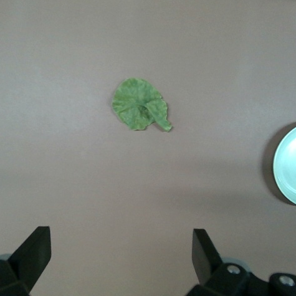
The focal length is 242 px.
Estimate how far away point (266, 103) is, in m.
0.548
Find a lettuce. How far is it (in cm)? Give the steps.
Position in the image: (140, 112)
Edges: (119, 85), (164, 129)
Size in pixels = sqrt((164 - 119)**2 + (129 - 85)**2) = 63 px
Physical size ~ 14.2 cm
Distance = focal length * physical size / size in pixels = 242 * 14.2 / 63 = 54.5 cm
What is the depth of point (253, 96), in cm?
54.7
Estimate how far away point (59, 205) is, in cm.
57.0
